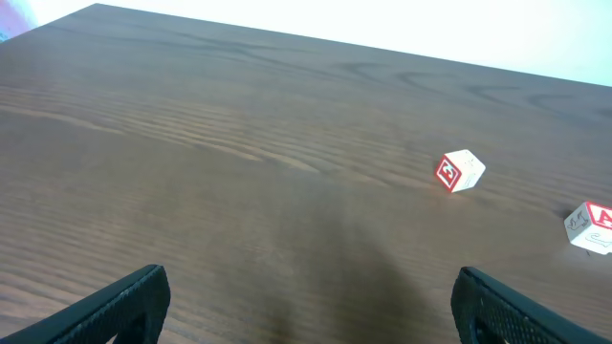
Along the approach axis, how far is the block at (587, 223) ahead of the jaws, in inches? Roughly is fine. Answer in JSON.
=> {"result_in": 6}
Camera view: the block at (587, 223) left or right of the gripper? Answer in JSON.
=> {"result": "right"}
